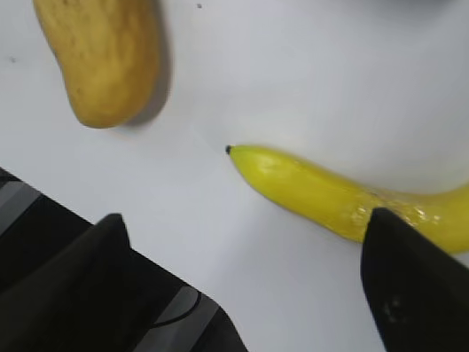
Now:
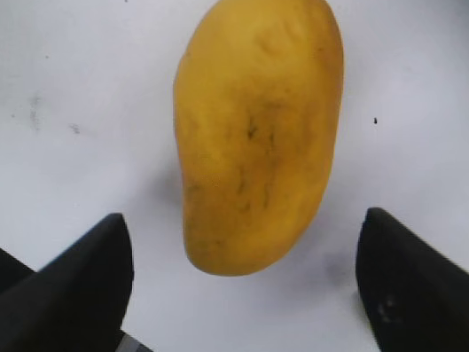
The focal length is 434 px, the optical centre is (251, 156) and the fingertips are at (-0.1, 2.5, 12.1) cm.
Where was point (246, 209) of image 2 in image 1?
[81, 57]
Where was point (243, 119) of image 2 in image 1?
out of view
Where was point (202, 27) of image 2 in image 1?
out of view
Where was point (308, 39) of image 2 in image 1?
out of view
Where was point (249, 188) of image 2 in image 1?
[77, 40]
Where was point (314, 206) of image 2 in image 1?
[140, 52]
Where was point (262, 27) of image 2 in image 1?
out of view
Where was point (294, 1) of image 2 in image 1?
out of view
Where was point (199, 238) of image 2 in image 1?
[69, 92]
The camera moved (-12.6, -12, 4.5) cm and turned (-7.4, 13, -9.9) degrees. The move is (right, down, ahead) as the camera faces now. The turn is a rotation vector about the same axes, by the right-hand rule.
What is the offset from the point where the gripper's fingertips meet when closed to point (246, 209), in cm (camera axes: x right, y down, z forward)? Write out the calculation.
In image 1: (81, 57)
Lens distortion: small
Corrected for the turn = (81, 57) rotated by (7.4, -13, 9.9) degrees = (-28, -64)
Parallax in x = -28 - 246 = -274 px
Pixels from centre = -28 - 251 = -279 px
Depth = (focal length · move right - pixels from centre · move ahead) / parallax = (434 · (-12.6) - (-279) · 4.5) / (-274) = (-5468.4 - (-1255.5)) / (-274) = -4212.9 / (-274) = 15.4 cm
Right of the camera = (x - centre x) · depth / focal length = (246 - 251) · 15.4 / 434 = -0.2 cm
Down from the camera = (y - centre y) · depth / focal length = (209 - 156) · 15.4 / 434 = 1.9 cm
Offset = (right, down, depth) - fingertips = (-0.2, 1.9, 15.4) - (-0.1, 2.5, 12.1) = (-0.1, -0.6, 3.3) cm
If I closed now, would that point be between the fingertips? no
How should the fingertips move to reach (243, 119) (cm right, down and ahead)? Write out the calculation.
In image 1: out of view, so can't triangulate
Estimated depth ≈ 14.2 cm
Right of the camera = (x - centre x) · depth / focal length = (243 - 251) · 14.2 / 434 = -0.3 cm
Down from the camera = (y - centre y) · depth / focal length = (119 - 156) · 14.2 / 434 = -1.2 cm
Offset = (right, down, depth) - fingertips = (-0.3, -1.2, 14.2) - (-0.1, 2.5, 12.1) = (-0.2, -3.7, 2.1) cm
If I closed now, would that point be between the fingertips? no
